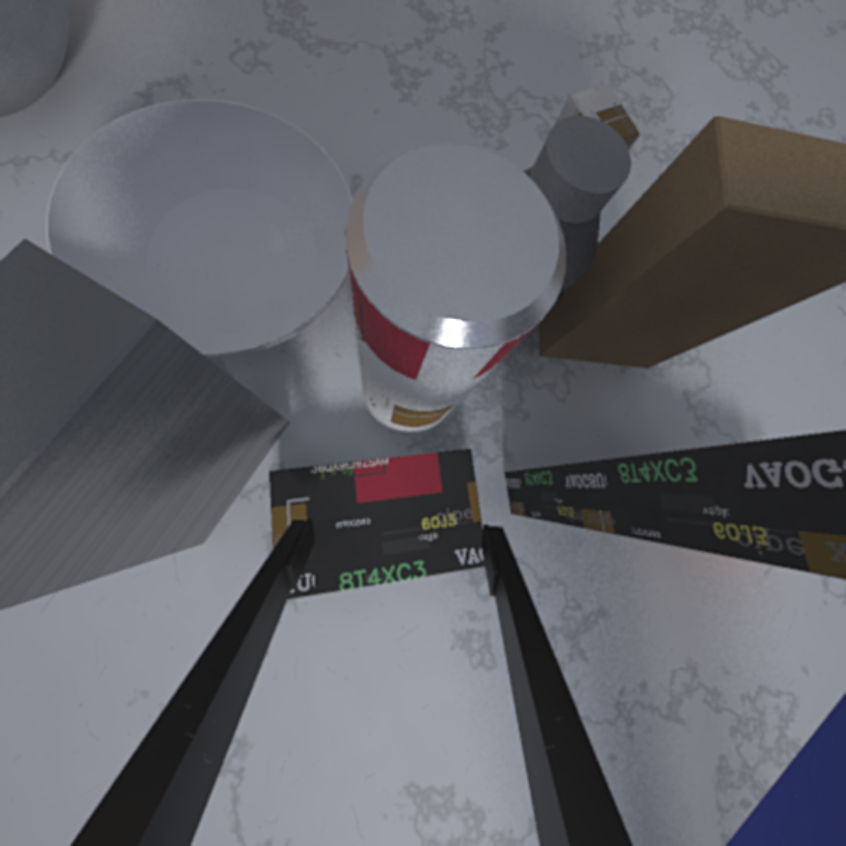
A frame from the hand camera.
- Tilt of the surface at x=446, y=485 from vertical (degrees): 90 degrees
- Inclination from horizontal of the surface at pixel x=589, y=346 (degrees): 90 degrees
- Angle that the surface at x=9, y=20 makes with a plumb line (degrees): 6 degrees
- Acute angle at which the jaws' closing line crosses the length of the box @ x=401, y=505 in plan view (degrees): 9 degrees
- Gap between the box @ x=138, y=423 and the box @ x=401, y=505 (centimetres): 1.1 cm
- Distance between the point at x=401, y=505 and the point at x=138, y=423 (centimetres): 11.4 cm
